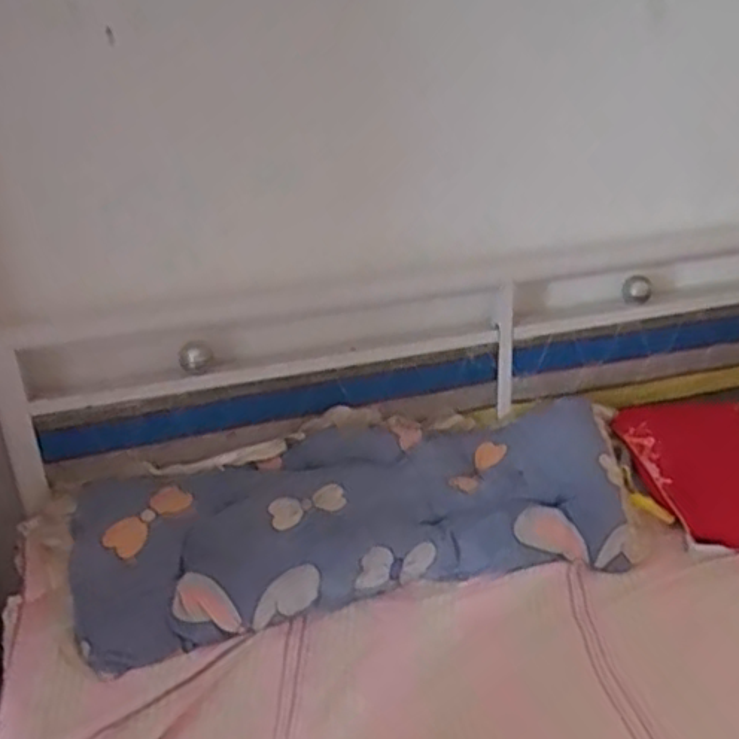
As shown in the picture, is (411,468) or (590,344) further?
(590,344)

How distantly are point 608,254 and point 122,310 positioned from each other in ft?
3.305

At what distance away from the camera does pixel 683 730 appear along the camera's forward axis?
0.890 m

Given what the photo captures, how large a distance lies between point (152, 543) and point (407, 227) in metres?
0.700

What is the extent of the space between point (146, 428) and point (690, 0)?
125.7cm

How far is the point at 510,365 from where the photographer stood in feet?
5.195

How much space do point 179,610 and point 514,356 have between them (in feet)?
2.482

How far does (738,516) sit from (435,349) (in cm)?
59.0

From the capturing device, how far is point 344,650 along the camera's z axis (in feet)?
3.909

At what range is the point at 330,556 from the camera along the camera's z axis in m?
1.294

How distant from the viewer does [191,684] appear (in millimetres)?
1139

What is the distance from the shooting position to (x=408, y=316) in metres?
1.517

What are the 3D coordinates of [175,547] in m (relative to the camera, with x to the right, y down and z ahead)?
(-0.300, 0.275, 1.296)

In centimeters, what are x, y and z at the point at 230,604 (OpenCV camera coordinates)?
(-20.5, 34.5, 123.2)

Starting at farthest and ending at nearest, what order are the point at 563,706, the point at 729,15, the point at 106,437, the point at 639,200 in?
the point at 639,200 > the point at 729,15 > the point at 106,437 > the point at 563,706

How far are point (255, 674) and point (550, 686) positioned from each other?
0.401 m

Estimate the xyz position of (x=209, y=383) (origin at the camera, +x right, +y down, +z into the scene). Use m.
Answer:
(-0.272, 0.024, 1.428)

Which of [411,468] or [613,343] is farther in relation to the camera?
[613,343]

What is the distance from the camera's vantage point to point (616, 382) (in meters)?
1.686

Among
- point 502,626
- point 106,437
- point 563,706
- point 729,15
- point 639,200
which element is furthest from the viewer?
point 639,200

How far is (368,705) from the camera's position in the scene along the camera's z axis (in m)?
1.103

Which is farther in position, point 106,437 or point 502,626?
point 106,437

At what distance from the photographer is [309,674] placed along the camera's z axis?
1158 millimetres
